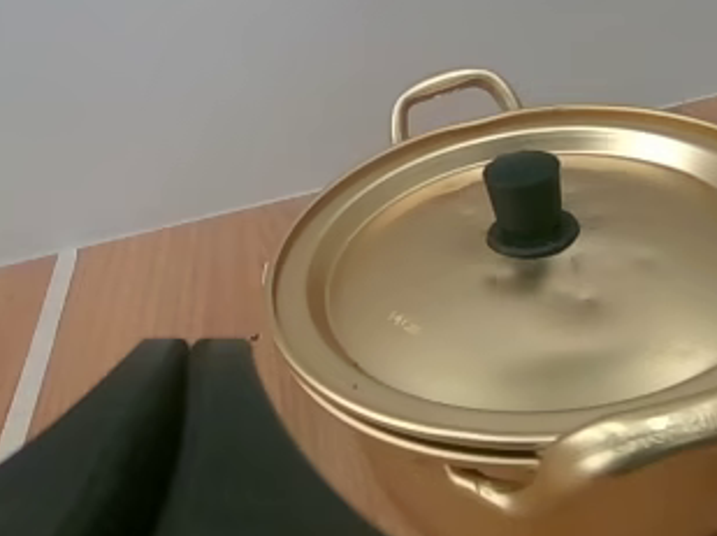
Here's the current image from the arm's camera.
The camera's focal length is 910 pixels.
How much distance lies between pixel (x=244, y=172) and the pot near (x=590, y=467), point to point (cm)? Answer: 32.1 centimetres
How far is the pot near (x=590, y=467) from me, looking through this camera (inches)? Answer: 7.7 inches
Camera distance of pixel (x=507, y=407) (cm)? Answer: 23.6 centimetres
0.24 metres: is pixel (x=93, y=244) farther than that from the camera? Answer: yes
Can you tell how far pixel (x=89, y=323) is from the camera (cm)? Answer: 43.1 centimetres
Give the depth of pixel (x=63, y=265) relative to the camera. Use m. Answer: 0.484 metres
